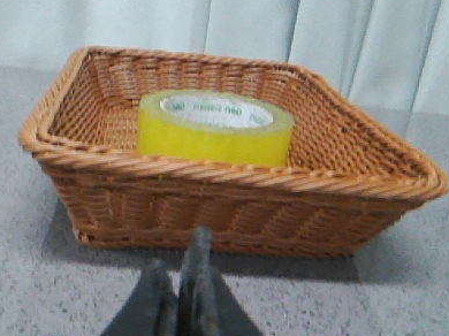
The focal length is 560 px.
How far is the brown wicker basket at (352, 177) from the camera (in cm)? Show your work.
Real size ≈ 23.7 cm
Edge pixels: (21, 144), (431, 161)
Size in pixels = √((431 − 21)² + (161 − 144)²) = 410 px
Depth = focal length × real size ÷ size in pixels = 560 × 23.7 ÷ 410 = 32.4 cm
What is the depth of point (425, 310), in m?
0.31
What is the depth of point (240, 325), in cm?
9.2
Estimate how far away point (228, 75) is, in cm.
60.1
